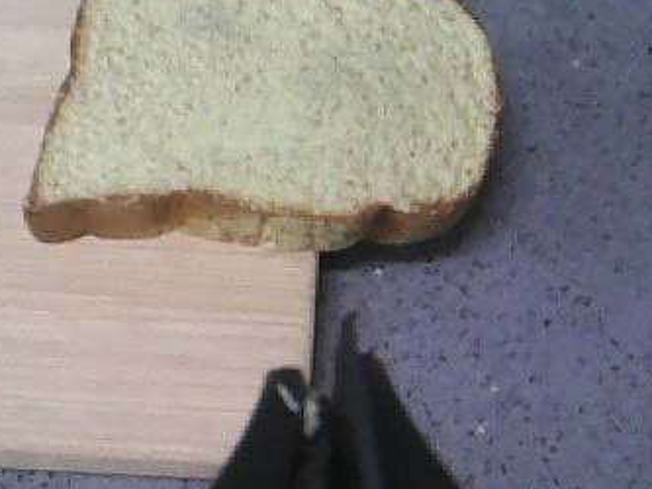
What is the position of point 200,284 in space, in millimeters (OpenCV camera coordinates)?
(-37, 12, 286)

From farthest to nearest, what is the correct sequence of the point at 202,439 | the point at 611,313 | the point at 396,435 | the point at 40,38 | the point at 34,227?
the point at 40,38
the point at 611,313
the point at 34,227
the point at 202,439
the point at 396,435

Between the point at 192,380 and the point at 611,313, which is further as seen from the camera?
the point at 611,313

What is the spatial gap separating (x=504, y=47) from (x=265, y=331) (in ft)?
0.52

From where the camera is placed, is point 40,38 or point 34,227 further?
point 40,38

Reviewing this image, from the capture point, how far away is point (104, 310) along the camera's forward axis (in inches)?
11.02

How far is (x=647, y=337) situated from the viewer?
301 millimetres

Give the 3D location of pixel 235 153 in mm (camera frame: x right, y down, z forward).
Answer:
(-27, -28, 290)

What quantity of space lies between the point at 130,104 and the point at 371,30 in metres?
0.08

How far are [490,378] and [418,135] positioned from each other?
0.251 ft

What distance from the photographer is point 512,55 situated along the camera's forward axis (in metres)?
0.36

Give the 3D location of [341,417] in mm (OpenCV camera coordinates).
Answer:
(2, 17, 99)

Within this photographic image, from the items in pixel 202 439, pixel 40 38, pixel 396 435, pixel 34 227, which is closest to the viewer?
pixel 396 435

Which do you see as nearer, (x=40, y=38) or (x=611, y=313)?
(x=611, y=313)

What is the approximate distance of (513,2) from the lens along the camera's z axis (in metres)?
0.38

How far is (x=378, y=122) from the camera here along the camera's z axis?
0.982ft

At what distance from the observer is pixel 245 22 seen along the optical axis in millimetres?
320

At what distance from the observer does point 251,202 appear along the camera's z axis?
11.02 inches

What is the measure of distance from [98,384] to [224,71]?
106mm

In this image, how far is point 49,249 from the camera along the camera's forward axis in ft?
0.95

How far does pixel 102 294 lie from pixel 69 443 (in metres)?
0.04

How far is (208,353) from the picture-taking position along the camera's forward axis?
274mm

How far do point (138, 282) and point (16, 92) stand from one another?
8.8 cm
